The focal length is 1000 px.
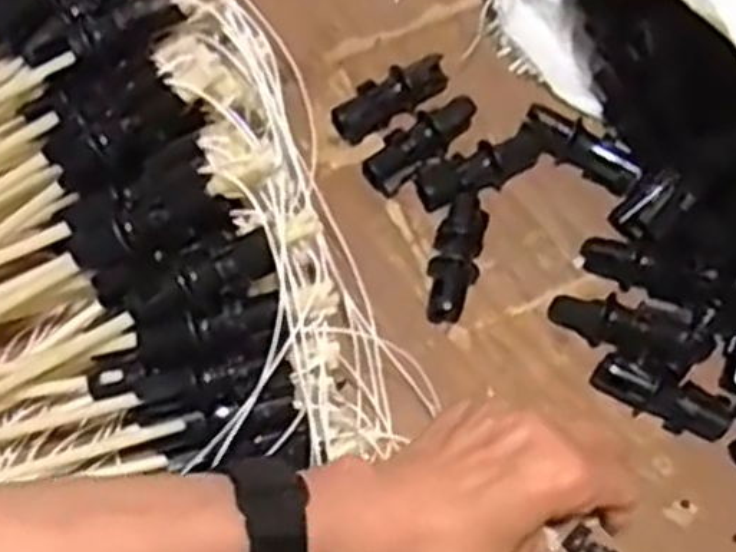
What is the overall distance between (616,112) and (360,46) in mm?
145

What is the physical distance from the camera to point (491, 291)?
1.675 feet

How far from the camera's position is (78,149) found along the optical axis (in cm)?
42.0

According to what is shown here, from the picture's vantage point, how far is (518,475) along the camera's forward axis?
38.1 centimetres

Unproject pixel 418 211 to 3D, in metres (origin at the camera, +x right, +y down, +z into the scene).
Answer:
(0.027, -0.032, 0.528)

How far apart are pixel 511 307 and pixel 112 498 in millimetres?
239

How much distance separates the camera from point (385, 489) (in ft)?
1.25

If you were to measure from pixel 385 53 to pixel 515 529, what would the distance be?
29.5 cm

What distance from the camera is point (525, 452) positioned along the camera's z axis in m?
0.39

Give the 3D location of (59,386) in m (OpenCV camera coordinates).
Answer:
(-0.137, 0.050, 0.447)

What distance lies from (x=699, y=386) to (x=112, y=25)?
31.6cm

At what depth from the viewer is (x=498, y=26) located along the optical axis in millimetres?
566

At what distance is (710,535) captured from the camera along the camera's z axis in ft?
1.50

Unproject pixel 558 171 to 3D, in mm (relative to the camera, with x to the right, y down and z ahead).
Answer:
(102, -54, 539)

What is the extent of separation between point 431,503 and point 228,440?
91 mm

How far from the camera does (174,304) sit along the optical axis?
0.41 m

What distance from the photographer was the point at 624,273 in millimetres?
512
